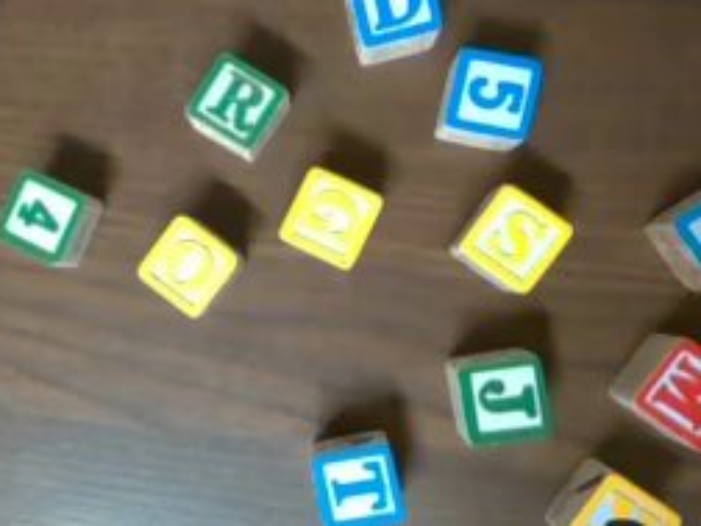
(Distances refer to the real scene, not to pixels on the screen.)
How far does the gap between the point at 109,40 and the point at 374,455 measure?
7.92 inches

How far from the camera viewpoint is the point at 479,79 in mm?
348

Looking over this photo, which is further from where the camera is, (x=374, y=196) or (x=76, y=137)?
(x=76, y=137)

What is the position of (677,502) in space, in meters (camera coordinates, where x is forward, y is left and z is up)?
(0.378, -0.122, -0.093)

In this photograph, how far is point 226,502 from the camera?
37.2 centimetres

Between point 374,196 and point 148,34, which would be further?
point 148,34

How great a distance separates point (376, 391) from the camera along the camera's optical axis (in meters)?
0.375

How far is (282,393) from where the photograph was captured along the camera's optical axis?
37.4 centimetres

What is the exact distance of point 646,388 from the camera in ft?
1.141

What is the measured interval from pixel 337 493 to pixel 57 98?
200 mm

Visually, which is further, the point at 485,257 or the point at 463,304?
the point at 463,304

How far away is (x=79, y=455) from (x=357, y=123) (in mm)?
181

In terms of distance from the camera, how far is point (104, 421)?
1.217ft

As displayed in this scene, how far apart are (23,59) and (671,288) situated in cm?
27.8

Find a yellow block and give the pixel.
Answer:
(607, 507)

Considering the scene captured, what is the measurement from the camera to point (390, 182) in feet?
1.235

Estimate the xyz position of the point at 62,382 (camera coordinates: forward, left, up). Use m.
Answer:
(0.370, 0.123, -0.051)

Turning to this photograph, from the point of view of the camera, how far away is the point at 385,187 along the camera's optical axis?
37.6cm
